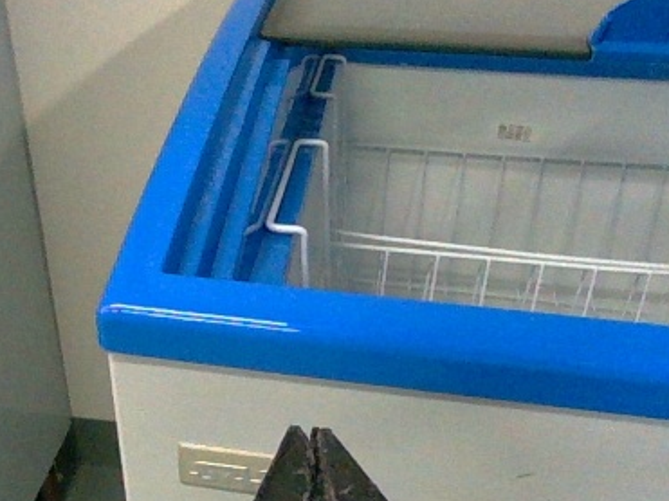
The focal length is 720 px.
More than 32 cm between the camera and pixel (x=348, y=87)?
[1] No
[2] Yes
[2] Yes
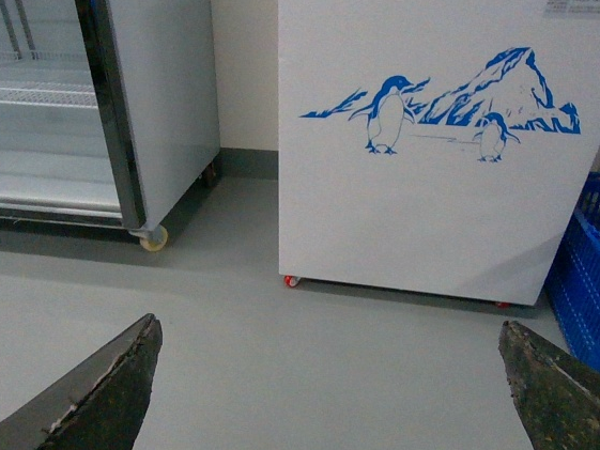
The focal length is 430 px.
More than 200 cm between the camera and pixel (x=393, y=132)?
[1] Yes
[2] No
[2] No
